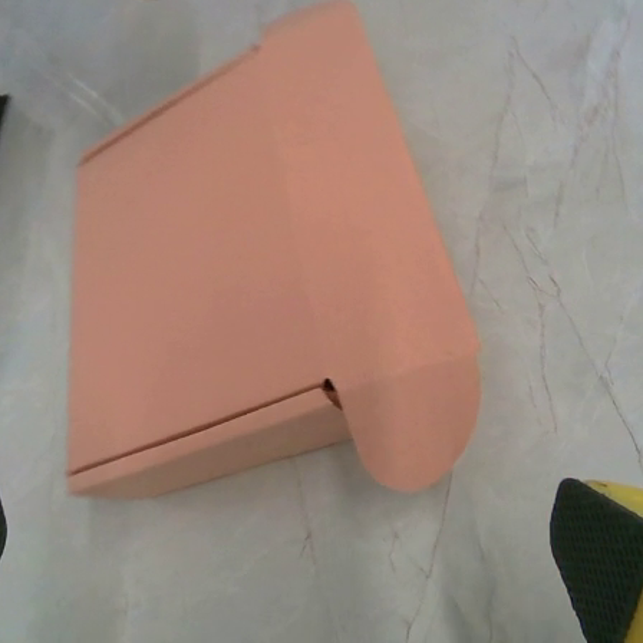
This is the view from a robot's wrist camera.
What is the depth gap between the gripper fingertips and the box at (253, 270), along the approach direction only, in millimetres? 99 millimetres
